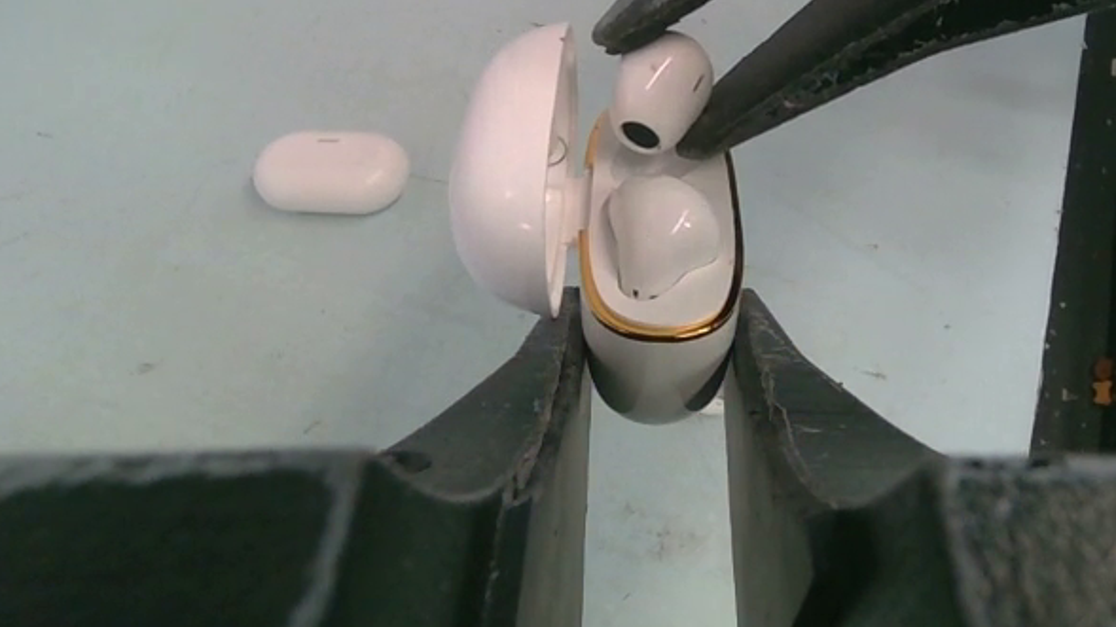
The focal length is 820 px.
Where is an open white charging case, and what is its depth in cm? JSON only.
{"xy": [664, 353], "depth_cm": 10.5}
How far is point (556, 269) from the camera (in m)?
0.10
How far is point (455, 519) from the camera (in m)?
0.05
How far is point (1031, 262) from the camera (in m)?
0.33
